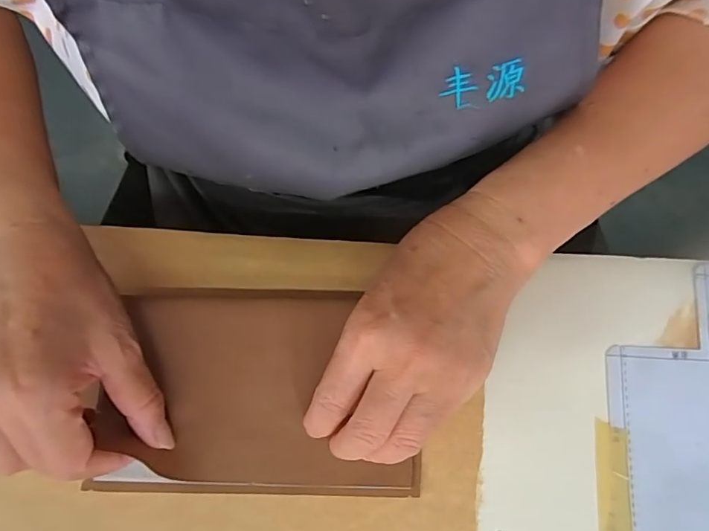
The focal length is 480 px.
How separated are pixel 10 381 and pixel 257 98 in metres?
0.172

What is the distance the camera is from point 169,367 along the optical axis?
278 mm

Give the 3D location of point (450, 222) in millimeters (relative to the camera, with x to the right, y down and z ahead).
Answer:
(48, -20, 239)

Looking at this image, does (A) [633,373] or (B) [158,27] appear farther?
(A) [633,373]

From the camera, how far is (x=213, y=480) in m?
0.263

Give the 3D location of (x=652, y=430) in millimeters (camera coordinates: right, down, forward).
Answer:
(171, 95, 254)

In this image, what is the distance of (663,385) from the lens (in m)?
0.263

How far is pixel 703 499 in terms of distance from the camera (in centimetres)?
23.8

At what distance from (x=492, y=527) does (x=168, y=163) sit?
0.280m

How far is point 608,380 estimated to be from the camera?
26.8 centimetres

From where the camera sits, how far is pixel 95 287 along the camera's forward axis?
0.257 meters

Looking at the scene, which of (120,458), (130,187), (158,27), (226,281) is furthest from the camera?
(130,187)

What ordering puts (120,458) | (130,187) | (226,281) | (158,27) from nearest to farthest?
(158,27) < (120,458) < (226,281) < (130,187)

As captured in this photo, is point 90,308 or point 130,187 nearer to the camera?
point 90,308

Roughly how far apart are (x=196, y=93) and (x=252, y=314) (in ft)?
0.385

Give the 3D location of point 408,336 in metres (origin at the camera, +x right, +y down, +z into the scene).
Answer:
(0.025, 0.033, 0.212)

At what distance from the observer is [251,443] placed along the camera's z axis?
26.7 centimetres

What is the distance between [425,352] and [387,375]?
0.022 m

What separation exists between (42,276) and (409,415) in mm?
189

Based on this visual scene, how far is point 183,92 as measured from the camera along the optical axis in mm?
244

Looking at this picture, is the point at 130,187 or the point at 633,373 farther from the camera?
the point at 130,187

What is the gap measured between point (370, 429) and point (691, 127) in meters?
0.224

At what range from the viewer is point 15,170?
0.278m
